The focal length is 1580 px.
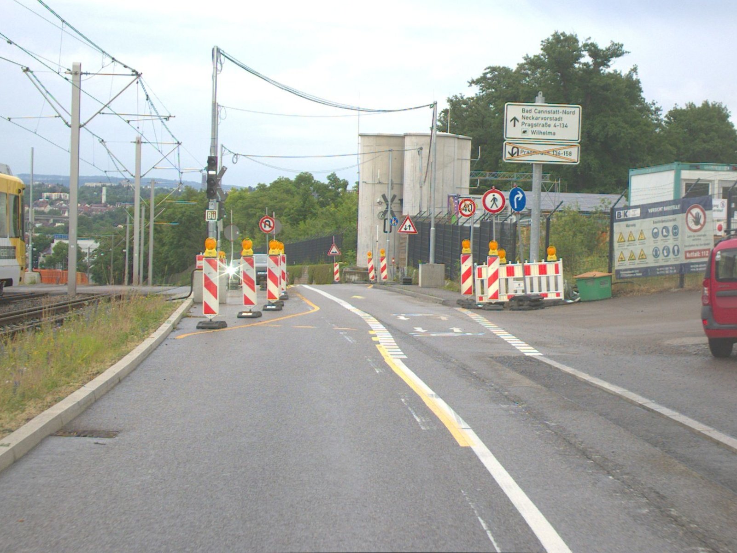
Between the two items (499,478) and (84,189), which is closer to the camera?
(499,478)

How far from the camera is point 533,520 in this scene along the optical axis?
9139 millimetres

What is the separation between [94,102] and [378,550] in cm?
4450

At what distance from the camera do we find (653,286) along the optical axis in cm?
3788

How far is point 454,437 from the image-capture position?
42.8 ft

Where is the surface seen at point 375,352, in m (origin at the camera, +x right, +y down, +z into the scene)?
(0.10, 1.13, 23.55)

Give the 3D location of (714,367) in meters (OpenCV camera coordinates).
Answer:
(4.53, 1.18, 20.60)

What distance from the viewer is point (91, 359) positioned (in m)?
19.2

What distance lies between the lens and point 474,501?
9.84 meters

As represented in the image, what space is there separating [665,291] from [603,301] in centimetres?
157

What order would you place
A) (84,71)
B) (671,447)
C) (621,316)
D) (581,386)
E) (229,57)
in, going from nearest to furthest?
(671,447), (581,386), (621,316), (229,57), (84,71)

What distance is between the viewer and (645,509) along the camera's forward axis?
9.51 m

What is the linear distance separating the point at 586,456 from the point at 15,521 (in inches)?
185

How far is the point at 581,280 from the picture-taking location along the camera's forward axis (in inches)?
1621

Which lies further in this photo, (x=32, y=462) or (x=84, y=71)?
(x=84, y=71)

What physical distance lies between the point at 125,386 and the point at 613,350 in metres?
9.56

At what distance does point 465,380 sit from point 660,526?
9.69 meters

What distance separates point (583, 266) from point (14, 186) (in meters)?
16.2

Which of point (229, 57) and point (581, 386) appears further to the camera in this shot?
point (229, 57)

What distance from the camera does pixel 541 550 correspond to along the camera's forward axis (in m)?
8.17

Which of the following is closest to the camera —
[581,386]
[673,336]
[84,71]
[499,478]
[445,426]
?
[499,478]

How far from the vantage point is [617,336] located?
1102 inches

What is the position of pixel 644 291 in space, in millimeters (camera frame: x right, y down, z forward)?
(6666, 363, 38058)
